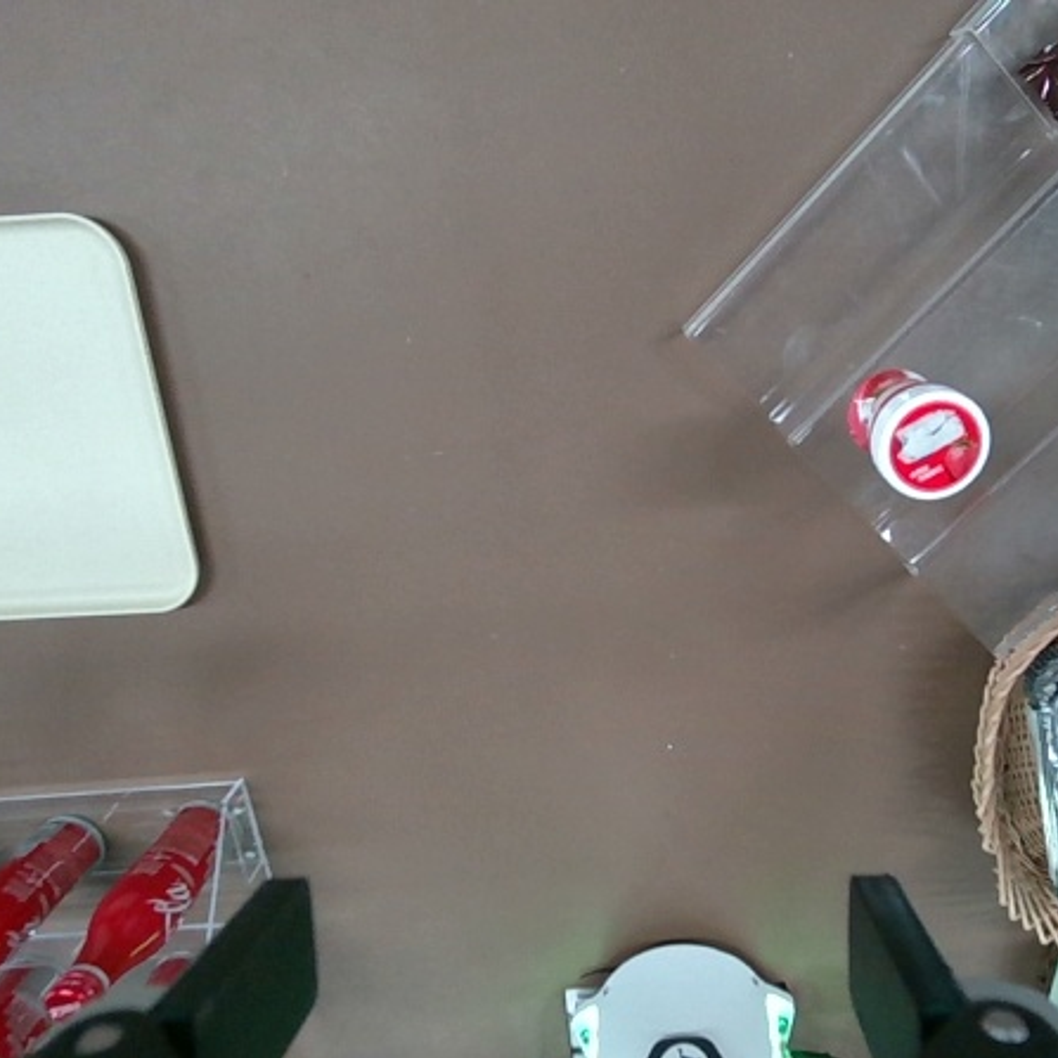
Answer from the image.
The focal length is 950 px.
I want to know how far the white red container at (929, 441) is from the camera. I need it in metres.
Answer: 0.431 m
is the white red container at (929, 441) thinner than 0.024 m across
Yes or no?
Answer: no
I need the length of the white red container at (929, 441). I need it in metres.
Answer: 0.073 m
